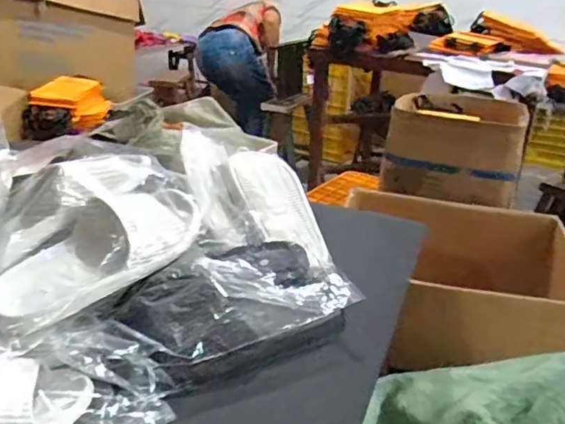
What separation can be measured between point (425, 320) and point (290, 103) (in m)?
1.92

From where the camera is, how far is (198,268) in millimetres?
674

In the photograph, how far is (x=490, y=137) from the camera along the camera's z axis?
148.1cm

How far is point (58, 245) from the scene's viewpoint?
652 mm

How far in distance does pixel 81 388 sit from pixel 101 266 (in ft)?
0.43

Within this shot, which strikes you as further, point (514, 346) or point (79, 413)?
point (514, 346)

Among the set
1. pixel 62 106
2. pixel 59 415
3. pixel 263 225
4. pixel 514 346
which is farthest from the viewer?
pixel 62 106

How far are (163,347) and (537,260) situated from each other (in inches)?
43.62

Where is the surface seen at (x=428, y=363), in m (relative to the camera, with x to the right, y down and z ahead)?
(0.338, 0.350, 1.239)

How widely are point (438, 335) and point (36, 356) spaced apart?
88.4cm

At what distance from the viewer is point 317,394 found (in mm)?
628

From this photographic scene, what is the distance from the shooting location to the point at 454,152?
158.6 centimetres

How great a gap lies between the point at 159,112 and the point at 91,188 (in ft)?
1.78

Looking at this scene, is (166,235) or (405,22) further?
(405,22)

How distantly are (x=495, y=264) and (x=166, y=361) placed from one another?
3.783 ft

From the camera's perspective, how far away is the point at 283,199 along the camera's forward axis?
2.905 feet

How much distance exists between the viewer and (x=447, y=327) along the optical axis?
3.916 ft

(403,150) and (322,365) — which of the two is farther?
(403,150)

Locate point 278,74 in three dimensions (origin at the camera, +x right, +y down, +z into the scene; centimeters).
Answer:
(-2.0, -73.5, 288.3)

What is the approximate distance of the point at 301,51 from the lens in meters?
2.73

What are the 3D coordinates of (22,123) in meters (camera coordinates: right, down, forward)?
(-1.187, -0.406, 2.508)

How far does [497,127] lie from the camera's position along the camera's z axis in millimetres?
1443

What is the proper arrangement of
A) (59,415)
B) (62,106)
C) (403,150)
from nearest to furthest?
(59,415)
(403,150)
(62,106)
